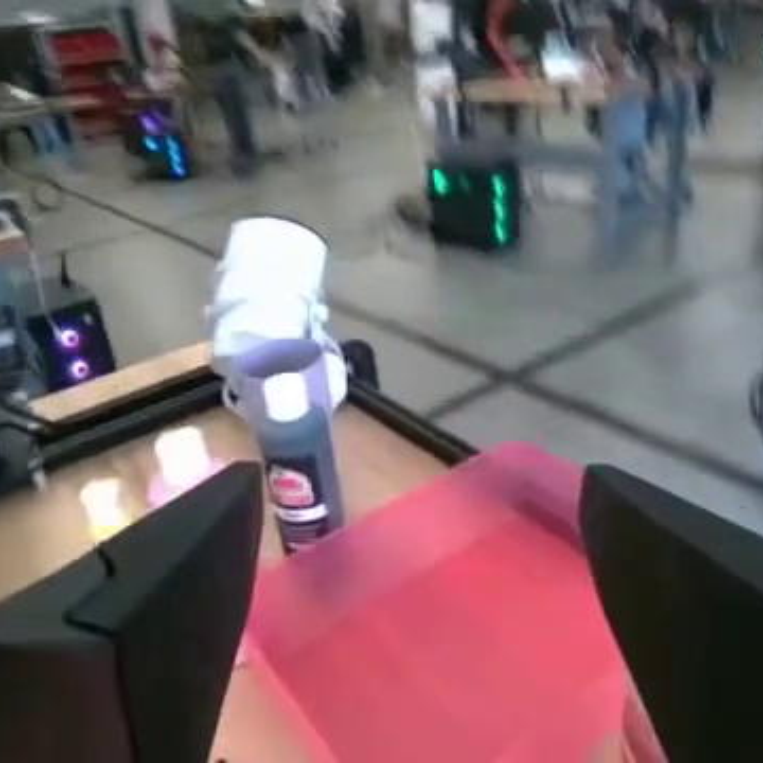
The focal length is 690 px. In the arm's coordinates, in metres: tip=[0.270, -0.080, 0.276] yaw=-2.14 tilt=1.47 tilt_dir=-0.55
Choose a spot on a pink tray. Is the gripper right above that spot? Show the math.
Pink tray: pixel (429, 573)
Going straight down, the gripper lands: below the image
Gap right in the image ≈ -0.007 m
Gap up in the image ≈ 0.299 m
Image right, in the arm's axes = (cos(yaw), sin(yaw)) = (cos(-2.14), sin(-2.14)) = (-0.539, -0.842)
Image up, in the arm's axes = (-sin(yaw), cos(yaw)) = (0.842, -0.539)
Move = gap right × image right + gap up × image up = -0.007 × (-0.539, -0.842) + 0.299 × (0.842, -0.539) = (0.256, -0.155) m
New position = tip + move = (0.270, -0.080) + (0.256, -0.155) = (0.526, -0.235) m
Length of the move = √(0.256² + (-0.155)²) = 0.299 m
Lined up (within 0.02 m)? 0.299 ≥ 0.02, so no
